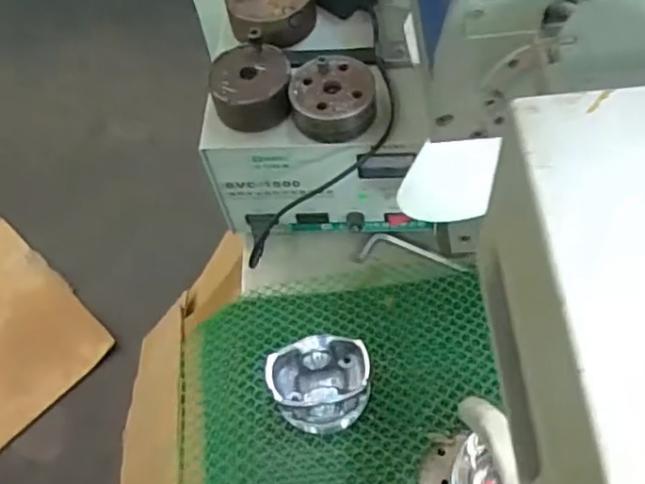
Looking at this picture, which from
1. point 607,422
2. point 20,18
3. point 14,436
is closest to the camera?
point 607,422

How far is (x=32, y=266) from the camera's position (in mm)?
1590

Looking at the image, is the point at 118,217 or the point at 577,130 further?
the point at 118,217

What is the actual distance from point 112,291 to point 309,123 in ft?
3.579

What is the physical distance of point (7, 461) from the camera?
1.332 m

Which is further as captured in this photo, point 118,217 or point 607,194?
point 118,217

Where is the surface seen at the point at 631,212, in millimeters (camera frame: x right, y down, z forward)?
(83, -8, 173)

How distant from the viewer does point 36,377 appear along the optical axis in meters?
1.405

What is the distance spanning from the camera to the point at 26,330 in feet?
4.855

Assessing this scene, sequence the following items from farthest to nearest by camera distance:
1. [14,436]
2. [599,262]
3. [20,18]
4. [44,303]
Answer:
1. [20,18]
2. [44,303]
3. [14,436]
4. [599,262]

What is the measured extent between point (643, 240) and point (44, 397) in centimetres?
142.5

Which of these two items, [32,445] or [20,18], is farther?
[20,18]

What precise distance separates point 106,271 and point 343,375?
3.551 feet

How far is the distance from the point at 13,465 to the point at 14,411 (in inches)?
4.41

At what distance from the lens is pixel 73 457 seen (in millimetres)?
1367

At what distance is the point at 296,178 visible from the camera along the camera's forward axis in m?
0.578

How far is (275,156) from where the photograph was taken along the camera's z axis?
55.6cm

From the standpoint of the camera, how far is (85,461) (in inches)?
53.95

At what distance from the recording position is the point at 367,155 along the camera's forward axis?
553mm

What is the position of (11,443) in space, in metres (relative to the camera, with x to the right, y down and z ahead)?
(-0.650, 0.421, 1.345)

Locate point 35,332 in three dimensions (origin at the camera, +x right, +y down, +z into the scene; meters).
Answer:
(-0.658, 0.208, 1.472)

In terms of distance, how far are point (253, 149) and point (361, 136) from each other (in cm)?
9.3

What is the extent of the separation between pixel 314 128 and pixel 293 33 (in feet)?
0.383
